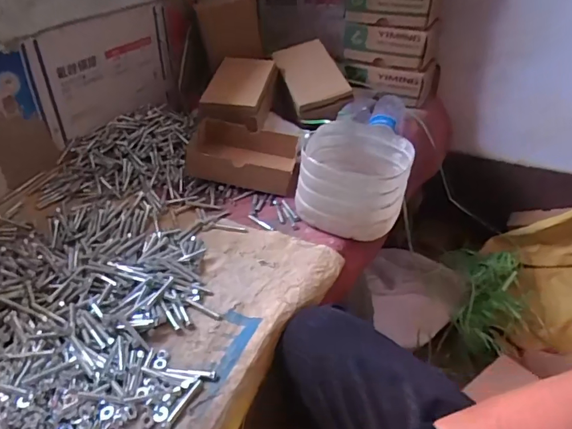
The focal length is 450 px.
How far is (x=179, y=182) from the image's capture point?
823mm

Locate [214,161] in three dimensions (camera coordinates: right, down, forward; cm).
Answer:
(-12.5, -9.2, 77.1)

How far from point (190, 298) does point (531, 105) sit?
97.7 cm

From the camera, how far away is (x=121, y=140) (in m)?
0.884

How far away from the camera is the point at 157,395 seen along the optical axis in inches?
18.04

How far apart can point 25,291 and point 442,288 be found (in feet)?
2.846

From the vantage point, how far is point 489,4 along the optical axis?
3.455ft

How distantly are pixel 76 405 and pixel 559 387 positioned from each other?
1.390 ft

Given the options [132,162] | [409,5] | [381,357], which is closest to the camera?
[381,357]

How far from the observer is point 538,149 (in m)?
1.170

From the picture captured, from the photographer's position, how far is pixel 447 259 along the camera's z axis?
1.147 metres

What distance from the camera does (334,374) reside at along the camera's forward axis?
0.483 metres

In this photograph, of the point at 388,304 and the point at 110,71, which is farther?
the point at 388,304

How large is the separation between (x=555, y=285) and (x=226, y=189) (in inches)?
32.49

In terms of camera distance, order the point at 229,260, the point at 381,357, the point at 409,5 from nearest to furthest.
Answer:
the point at 381,357 < the point at 229,260 < the point at 409,5

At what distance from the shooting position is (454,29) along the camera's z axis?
1.057 meters

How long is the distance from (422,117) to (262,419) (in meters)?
0.831

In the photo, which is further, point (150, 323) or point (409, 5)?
point (409, 5)

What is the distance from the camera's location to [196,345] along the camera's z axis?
0.524m

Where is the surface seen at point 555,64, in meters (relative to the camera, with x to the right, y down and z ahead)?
(0.609, -0.342, 1.081)

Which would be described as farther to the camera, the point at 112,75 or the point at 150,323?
the point at 112,75

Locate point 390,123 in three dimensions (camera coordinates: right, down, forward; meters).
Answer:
(0.205, -0.179, 0.910)

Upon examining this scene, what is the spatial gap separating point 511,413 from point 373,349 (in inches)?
6.61
